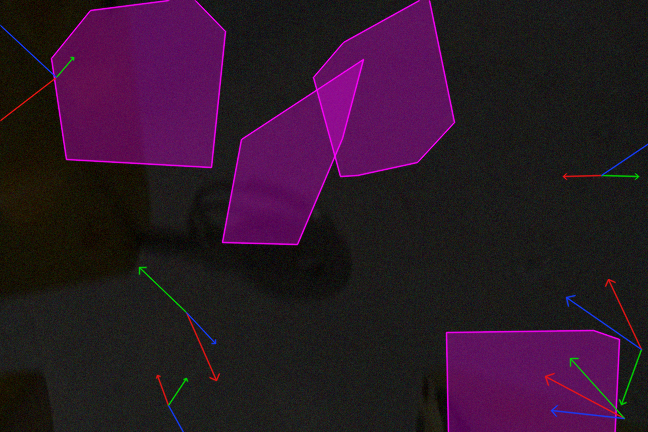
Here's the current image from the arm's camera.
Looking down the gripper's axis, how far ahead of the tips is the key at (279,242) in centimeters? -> 1.7 cm.
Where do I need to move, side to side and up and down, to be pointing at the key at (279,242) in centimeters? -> Right 0.6 cm and up 1.3 cm.
